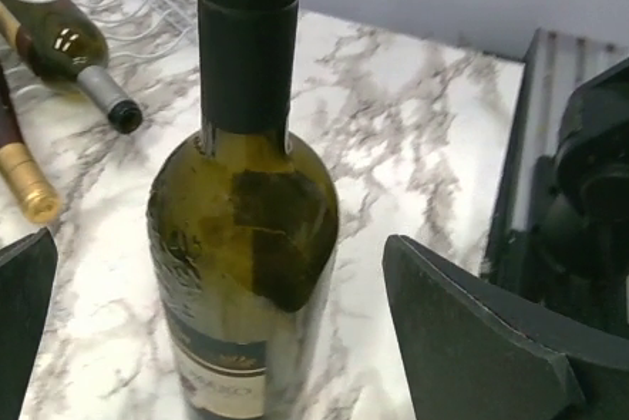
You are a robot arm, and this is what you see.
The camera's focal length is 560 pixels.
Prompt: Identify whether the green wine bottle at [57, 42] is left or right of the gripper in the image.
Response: left

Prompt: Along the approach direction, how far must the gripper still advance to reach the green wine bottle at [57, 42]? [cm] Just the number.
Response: 32.7

